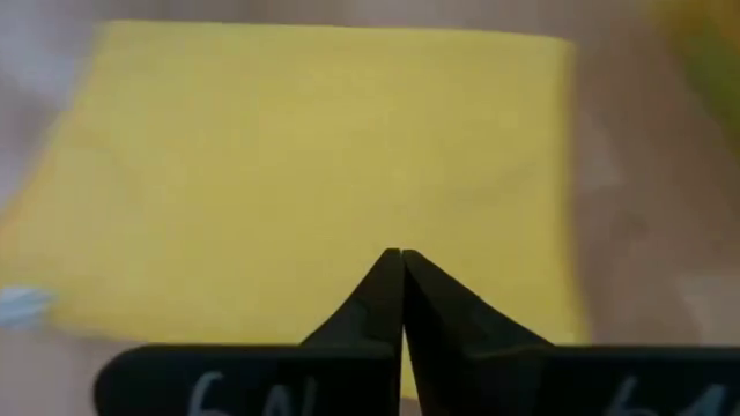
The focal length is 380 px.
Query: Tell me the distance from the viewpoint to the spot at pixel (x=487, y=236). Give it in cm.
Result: 17.7 cm.
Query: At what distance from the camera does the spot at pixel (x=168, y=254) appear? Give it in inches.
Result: 7.7 in.
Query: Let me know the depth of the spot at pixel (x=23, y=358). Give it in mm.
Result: 186 mm.
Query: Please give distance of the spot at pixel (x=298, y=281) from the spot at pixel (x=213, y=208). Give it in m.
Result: 0.065 m.
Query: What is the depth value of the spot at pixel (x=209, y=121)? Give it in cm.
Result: 22.4 cm.
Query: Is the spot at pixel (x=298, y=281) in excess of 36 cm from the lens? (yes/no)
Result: No.
